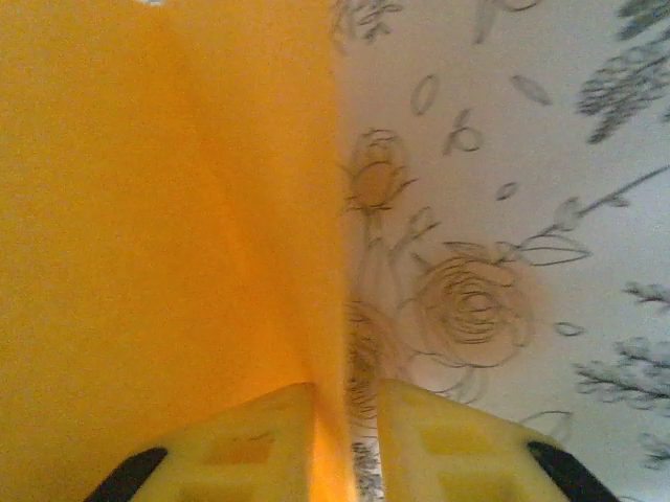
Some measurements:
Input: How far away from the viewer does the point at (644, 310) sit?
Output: The camera is 7.2 cm from the point at (644, 310).
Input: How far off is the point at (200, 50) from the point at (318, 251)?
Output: Roughly 6.7 cm in a straight line.
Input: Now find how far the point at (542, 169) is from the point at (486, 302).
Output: Estimated: 3.0 cm.
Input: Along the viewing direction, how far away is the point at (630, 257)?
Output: Estimated at 7.2 cm.
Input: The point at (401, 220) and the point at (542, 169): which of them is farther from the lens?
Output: The farther one is the point at (401, 220).
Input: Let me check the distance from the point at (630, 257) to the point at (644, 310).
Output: About 1.0 cm.
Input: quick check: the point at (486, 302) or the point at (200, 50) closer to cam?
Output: Closer: the point at (486, 302)
